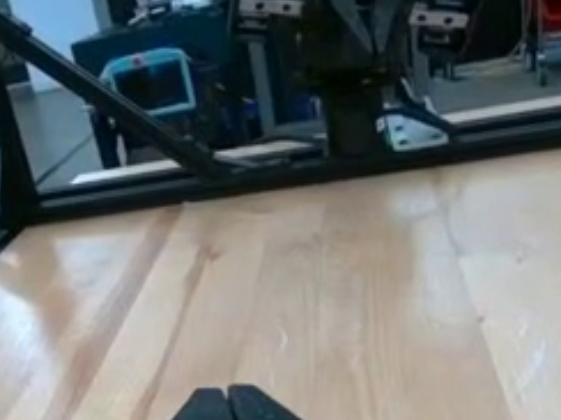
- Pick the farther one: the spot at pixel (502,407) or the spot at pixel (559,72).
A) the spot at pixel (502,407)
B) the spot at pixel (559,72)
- B) the spot at pixel (559,72)
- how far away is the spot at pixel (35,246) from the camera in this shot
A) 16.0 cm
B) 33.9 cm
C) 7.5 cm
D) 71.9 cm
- D) 71.9 cm
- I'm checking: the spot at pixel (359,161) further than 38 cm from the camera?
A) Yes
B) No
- A) Yes
